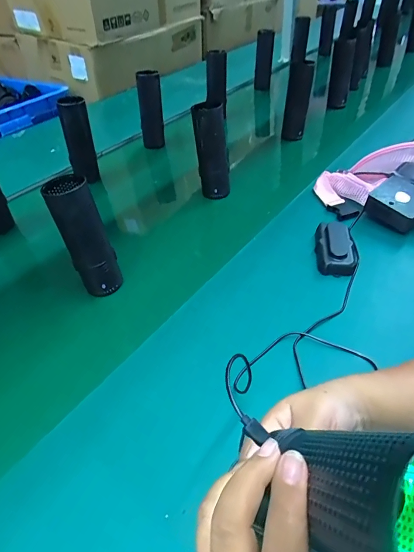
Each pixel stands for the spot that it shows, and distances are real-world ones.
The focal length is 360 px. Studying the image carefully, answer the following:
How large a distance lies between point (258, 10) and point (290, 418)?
181.9 centimetres

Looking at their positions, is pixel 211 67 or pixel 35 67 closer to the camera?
pixel 211 67

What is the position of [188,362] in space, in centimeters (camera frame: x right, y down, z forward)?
(-2.5, 11.6, 48.9)

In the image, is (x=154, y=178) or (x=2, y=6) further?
(x=2, y=6)

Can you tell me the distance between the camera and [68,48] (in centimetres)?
113.3

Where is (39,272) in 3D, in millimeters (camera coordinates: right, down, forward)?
(-336, -6, 728)

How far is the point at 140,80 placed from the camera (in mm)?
810

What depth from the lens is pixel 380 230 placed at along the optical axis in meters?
0.58

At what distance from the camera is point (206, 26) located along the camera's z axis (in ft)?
4.85

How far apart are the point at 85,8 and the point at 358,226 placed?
101.1 cm

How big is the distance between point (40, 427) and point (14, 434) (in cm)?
5.1

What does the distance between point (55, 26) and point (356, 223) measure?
1131 mm

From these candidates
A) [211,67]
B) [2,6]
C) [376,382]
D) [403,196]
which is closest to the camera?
[376,382]

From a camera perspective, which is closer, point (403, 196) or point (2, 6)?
point (403, 196)

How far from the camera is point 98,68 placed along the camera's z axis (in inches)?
45.10

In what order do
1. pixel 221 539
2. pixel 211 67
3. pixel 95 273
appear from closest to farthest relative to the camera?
pixel 221 539
pixel 95 273
pixel 211 67

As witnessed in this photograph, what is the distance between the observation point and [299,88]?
32.28 inches

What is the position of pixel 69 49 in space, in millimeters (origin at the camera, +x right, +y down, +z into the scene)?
(-430, -708, 1134)

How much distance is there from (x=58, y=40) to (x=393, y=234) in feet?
3.79

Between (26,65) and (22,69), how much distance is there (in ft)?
0.16

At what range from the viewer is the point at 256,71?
3.835 feet

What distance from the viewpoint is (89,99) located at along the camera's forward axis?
1222 mm

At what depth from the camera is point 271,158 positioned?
3.902 feet
